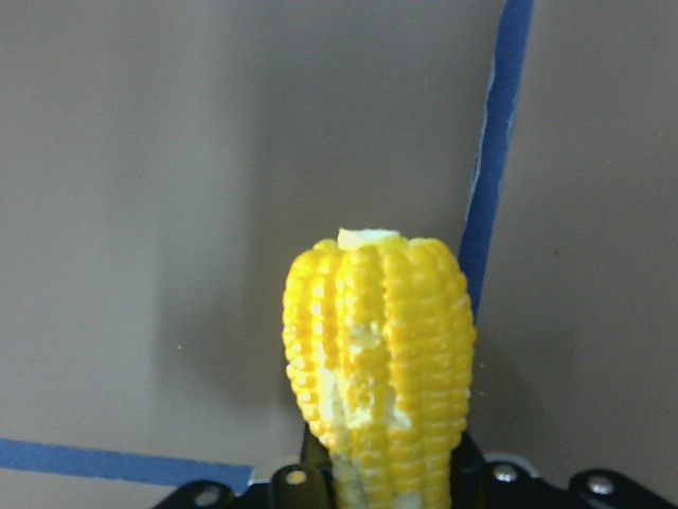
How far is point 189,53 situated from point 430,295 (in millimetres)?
104

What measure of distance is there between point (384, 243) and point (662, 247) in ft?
0.356

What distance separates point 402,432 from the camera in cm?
11.4

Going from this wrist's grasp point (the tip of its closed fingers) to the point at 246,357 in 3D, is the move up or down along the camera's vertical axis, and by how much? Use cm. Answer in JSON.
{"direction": "up", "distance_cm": 2.4}

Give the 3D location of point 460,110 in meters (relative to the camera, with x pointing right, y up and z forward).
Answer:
(0.038, 0.047, 0.158)

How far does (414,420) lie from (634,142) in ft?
0.396

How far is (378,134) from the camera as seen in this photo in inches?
6.19

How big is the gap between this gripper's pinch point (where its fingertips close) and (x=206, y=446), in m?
0.058

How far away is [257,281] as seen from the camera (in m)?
0.160

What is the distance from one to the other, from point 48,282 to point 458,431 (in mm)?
131

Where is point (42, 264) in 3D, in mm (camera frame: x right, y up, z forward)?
(-94, -3, 155)

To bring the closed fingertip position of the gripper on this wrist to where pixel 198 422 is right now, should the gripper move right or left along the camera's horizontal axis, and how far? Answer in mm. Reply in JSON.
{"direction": "left", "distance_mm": 60}

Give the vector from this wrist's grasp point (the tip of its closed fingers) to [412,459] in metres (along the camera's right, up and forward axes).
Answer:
(0.004, 0.011, -0.047)

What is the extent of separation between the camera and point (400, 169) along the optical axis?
0.521 feet

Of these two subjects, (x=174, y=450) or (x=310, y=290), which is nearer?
(x=310, y=290)

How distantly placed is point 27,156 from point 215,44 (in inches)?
2.66

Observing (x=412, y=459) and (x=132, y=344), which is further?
(x=132, y=344)

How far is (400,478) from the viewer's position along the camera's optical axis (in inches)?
4.38

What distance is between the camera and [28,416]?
0.159m

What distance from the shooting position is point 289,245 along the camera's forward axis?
0.159m

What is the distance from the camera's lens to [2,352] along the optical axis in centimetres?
15.7

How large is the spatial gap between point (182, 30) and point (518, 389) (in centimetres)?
16.0

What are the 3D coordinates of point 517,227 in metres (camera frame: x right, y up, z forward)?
(0.058, 0.010, 0.164)

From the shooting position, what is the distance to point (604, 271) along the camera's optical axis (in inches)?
6.58
